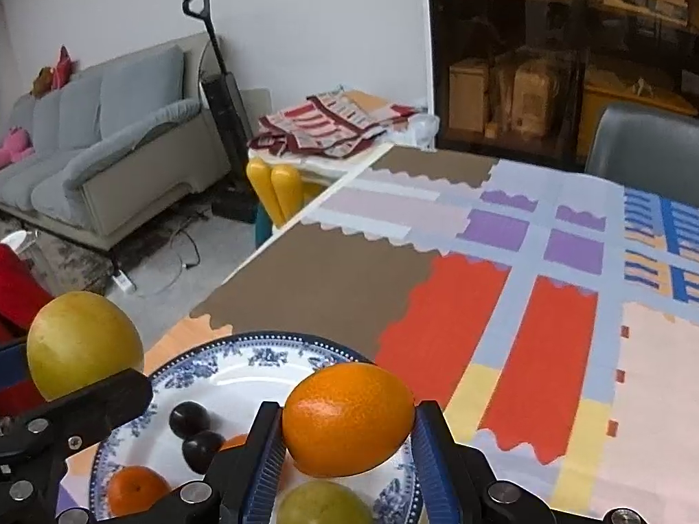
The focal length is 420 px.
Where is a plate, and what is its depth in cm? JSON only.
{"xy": [233, 373], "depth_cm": 29.7}
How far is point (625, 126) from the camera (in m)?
0.48
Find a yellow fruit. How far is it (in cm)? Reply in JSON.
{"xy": [80, 339], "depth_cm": 12.9}
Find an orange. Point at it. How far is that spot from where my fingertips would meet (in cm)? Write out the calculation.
Where the fingertips would meet: at (352, 416), depth ≈ 12.9 cm
Orange: at (347, 416), depth ≈ 10.2 cm
Forward = object depth - fingertip depth = 10.2 - 12.9 = -2.7 cm
Right of the fingertips ≈ -0.1 cm
Down from the fingertips ≈ -0.8 cm
Total distance = sqrt(forward^2 + right^2 + down^2) = sqrt((-2.7)^2 + (-0.1)^2 + (-0.8)^2) = 2.8 cm
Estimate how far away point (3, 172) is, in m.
2.34
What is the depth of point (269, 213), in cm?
134.7
